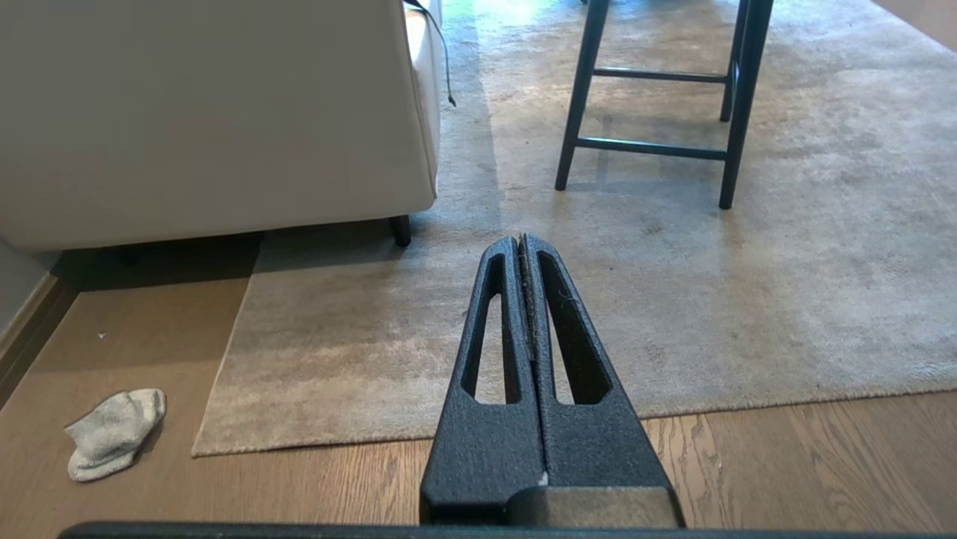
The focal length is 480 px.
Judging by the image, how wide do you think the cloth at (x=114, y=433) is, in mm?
about 110 mm

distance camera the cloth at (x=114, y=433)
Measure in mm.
about 785 mm

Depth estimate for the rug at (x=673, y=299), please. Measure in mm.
about 922 mm

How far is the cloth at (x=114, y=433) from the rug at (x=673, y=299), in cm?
about 100.2 cm

